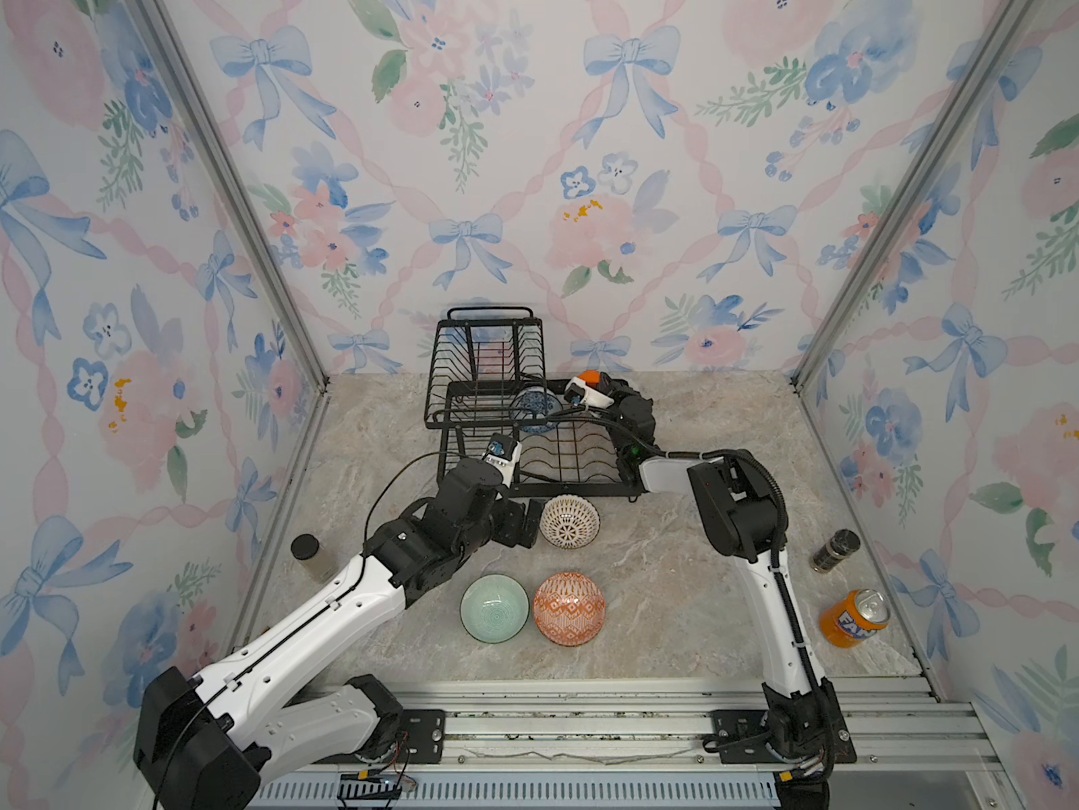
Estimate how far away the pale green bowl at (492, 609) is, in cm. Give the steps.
Endpoints: (467, 634), (517, 584)
True size ≈ 11.3 cm
Apparent size = √((517 − 467)² + (634 − 584)²) = 71 px
Focal length ≈ 500 px
Distance from the camera = focal length × true size / apparent size = 500 × 11.3 / 71 = 79.6 cm
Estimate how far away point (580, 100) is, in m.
0.816
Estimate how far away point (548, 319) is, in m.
1.124
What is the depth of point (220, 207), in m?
0.886
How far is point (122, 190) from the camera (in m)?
0.660
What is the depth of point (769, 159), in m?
0.883
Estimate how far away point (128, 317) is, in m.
0.663
